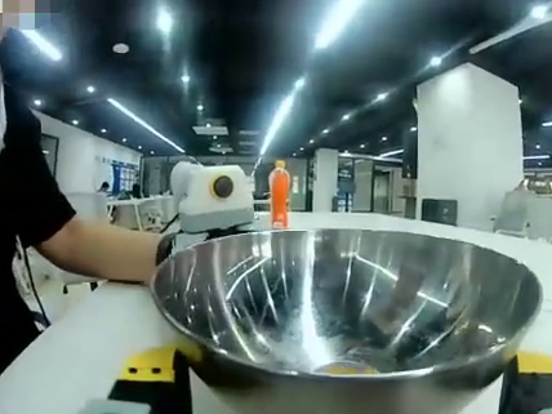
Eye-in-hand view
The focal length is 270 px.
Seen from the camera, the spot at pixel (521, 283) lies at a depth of 3.7 inches.
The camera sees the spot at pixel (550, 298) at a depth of 8.6 inches.
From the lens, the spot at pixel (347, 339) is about 6.9 inches away.
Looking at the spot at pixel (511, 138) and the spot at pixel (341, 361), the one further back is the spot at pixel (511, 138).
